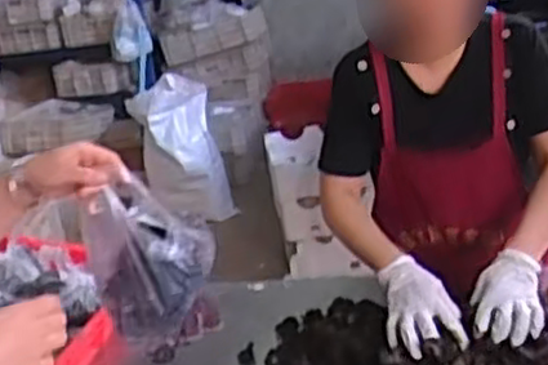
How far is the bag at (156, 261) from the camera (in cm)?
115.3
